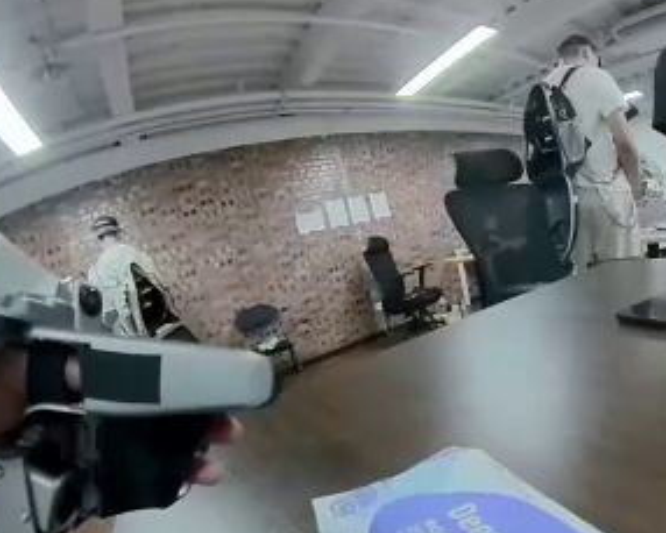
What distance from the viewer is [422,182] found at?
4.506 m

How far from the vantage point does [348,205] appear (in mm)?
4094

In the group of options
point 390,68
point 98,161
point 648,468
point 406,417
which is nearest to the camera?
point 648,468

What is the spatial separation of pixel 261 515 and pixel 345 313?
12.349 ft

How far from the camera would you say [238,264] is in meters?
3.563

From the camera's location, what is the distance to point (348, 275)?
13.153 feet

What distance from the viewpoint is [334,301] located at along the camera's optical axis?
391.0 centimetres

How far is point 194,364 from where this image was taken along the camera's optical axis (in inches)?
5.15

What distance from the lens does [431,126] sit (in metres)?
4.504

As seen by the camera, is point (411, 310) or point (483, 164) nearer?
point (483, 164)

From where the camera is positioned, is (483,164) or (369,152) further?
(369,152)

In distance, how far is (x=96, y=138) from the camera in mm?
2890

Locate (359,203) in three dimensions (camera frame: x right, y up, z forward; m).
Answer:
(0.296, 0.720, 4.148)

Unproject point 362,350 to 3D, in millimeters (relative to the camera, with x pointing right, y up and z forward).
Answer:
(308, -892, 3726)

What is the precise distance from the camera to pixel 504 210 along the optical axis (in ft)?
4.463

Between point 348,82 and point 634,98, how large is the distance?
11.937ft

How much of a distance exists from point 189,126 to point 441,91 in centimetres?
296.6

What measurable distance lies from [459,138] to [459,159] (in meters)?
3.872

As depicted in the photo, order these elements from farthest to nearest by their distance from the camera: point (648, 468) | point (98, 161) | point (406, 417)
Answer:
point (98, 161) > point (406, 417) > point (648, 468)

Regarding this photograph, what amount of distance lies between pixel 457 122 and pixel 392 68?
4.010 feet

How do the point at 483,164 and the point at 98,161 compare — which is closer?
the point at 483,164

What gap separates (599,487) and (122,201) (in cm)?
382.4

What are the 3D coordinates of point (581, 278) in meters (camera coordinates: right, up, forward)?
(0.556, 0.005, 0.699)
